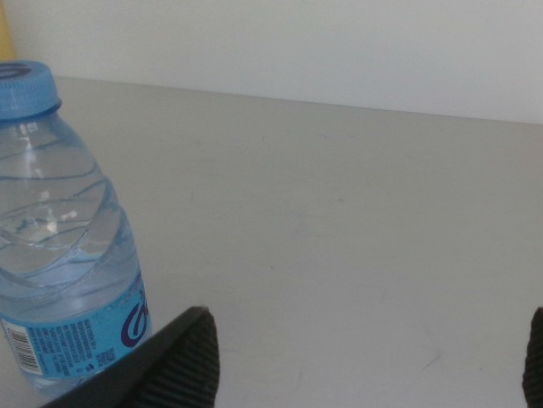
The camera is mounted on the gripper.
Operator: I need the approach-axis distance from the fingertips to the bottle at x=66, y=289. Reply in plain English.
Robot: Looking down the gripper's axis, the fingertips are behind the bottle at x=66, y=289 by 0.087 meters.
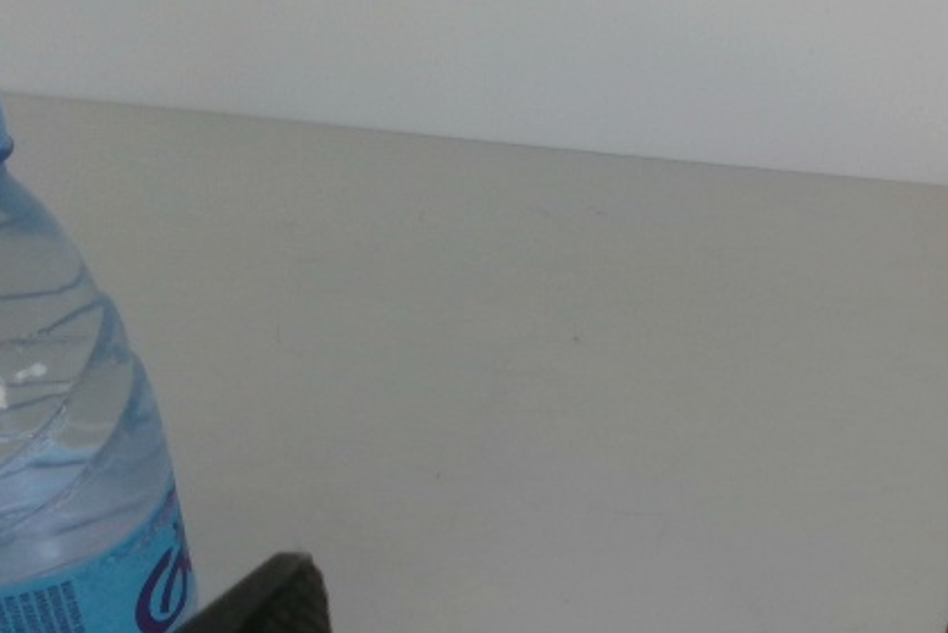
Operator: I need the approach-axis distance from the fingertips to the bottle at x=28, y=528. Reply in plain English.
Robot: Looking down the gripper's axis, the fingertips are behind the bottle at x=28, y=528 by 0.085 meters.
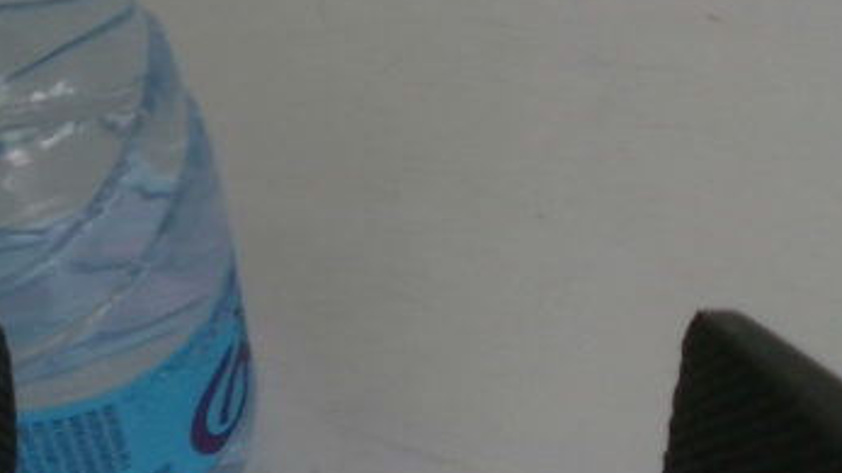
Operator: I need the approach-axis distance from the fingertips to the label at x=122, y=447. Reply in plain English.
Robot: Looking down the gripper's axis, the fingertips are behind the label at x=122, y=447 by 0.051 meters.
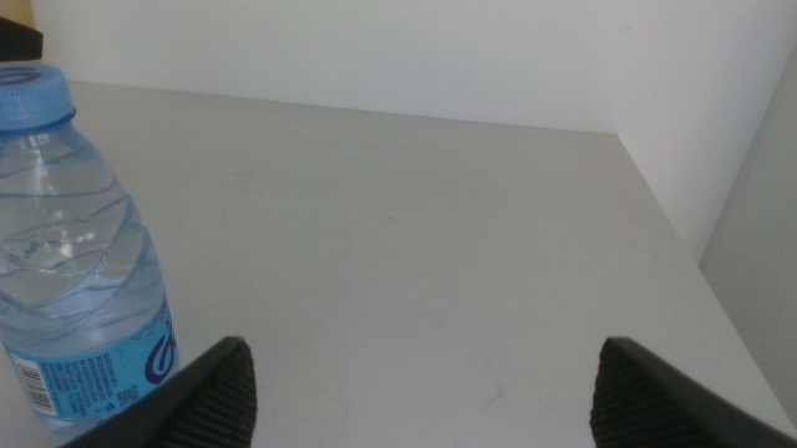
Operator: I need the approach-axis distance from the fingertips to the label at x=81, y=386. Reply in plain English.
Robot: Looking down the gripper's axis, the fingertips are behind the label at x=81, y=386 by 0.087 meters.
